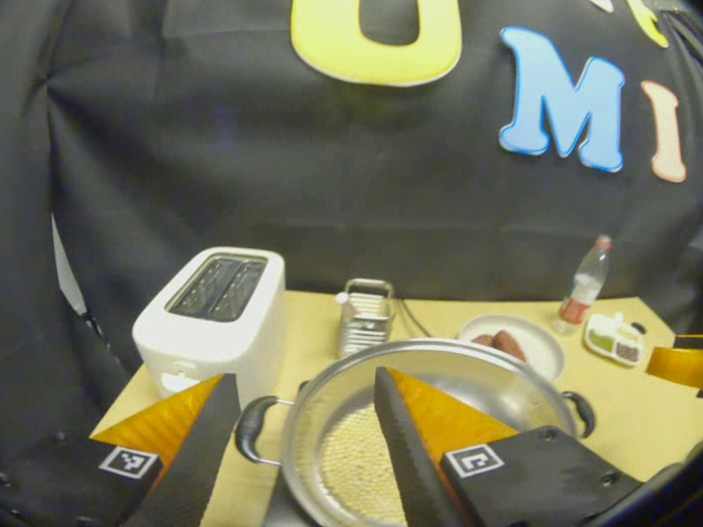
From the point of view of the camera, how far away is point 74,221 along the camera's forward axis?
49.2cm

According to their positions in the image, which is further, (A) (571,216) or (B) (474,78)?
(A) (571,216)

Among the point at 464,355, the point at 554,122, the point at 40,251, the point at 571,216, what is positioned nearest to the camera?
the point at 464,355

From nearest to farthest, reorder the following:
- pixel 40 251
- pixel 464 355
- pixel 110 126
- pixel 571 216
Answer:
pixel 464 355 → pixel 40 251 → pixel 110 126 → pixel 571 216

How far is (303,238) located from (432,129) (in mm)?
342

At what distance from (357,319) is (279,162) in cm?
33.3

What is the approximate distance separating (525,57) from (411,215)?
46.1 cm

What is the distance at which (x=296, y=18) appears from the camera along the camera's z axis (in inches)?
15.57

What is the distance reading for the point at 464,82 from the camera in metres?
0.482

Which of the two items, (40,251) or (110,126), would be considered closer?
(40,251)

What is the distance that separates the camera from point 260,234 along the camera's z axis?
607 millimetres

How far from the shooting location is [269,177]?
546mm

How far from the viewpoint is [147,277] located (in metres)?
0.618

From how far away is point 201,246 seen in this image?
61.8 centimetres

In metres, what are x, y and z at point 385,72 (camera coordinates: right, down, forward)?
(0.073, -0.367, 0.463)

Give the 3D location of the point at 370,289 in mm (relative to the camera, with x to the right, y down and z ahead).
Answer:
(34, 50, 551)

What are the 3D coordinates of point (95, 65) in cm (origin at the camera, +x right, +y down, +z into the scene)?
(-49.1, -44.1, 36.0)

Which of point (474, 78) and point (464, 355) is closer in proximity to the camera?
point (464, 355)

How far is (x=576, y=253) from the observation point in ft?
2.144

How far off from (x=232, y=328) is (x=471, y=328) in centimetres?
44.0

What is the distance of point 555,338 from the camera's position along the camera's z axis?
1.718ft

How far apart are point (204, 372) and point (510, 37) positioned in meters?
0.795

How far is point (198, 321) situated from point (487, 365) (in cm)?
32.0
